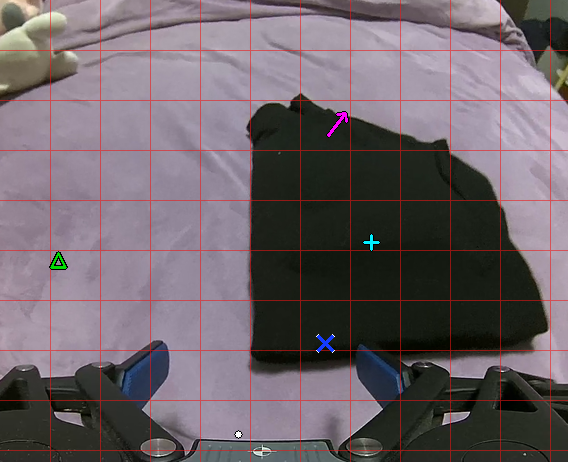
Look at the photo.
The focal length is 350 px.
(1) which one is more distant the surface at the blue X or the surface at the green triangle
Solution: the surface at the green triangle
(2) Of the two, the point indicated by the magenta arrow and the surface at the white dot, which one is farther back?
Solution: the point indicated by the magenta arrow
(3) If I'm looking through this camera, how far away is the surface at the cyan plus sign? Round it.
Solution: 24 centimeters
